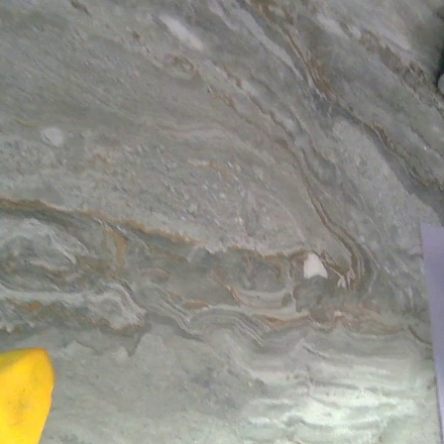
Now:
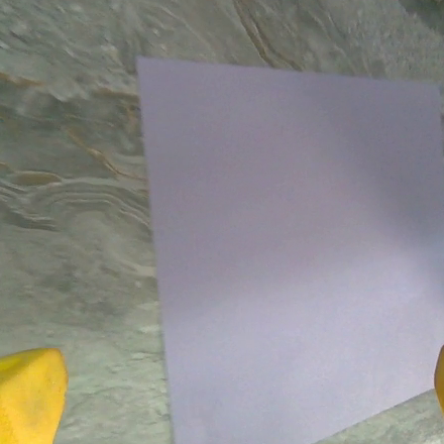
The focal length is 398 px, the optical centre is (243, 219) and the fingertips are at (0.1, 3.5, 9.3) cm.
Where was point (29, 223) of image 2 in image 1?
[189, 336]
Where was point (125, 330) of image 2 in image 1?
[241, 420]
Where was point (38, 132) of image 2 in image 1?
[198, 274]
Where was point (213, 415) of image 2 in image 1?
out of view
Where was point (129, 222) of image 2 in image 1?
[246, 338]
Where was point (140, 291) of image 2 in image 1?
[251, 390]
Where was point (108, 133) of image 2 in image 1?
[236, 275]
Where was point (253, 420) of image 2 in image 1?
out of view
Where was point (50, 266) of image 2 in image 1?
[198, 368]
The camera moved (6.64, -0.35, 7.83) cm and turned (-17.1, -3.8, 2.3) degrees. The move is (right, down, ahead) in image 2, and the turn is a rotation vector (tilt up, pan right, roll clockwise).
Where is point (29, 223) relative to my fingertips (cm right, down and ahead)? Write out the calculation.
In image 1: (189, 336)
Lens distortion: small
With the camera's turn undone = (189, 336) rotated by (17.1, 3.8, -2.3) degrees = (220, 215)
Shift in x = 220 - 29 = 191 px
Pixels from centre = 220 - 243 = -23 px
Depth = (focal length × move right - pixels from centre × move ahead) / shift = (398 × 6.64 - (-23) × 7.83) / 191 = (2642.72 - (-180.09)) / 191 = 2822.81 / 191 = 14.8 cm
Right of the camera = (x - centre x) × depth / focal length = (29 - 243) × 14.8 / 398 = -8.0 cm
Down from the camera = (y - centre y) × depth / focal length = (223 - 219) × 14.8 / 398 = 0.1 cm
From the fingertips = (right, down, depth) - fingertips = (-8.0, 0.1, 14.8) - (0.1, 3.5, 9.3) = (-8.1, -3.4, 5.5) cm
Between the fingers? no
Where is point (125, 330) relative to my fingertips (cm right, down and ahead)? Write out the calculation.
In image 1: (241, 420)
Lens distortion: small
With the camera's turn undone = (241, 420) rotated by (17.1, 3.8, -2.3) degrees = (272, 287)
Shift in x = 272 - 125 = 147 px
Pixels from centre = 272 - 243 = 29 px
Depth = (focal length × move right - pixels from centre × move ahead) / shift = (398 × 6.64 - 29 × 7.83) / 147 = (2642.72 - 227.07) / 147 = 2415.65 / 147 = 16.4 cm
Right of the camera = (x - centre x) × depth / focal length = (125 - 243) × 16.4 / 398 = -4.9 cm
Down from the camera = (y - centre y) × depth / focal length = (330 - 219) × 16.4 / 398 = 4.6 cm
From the fingertips = (right, down, depth) - fingertips = (-4.9, 4.6, 16.4) - (0.1, 3.5, 9.3) = (-5.0, 1.1, 7.1) cm
Between the fingers? no
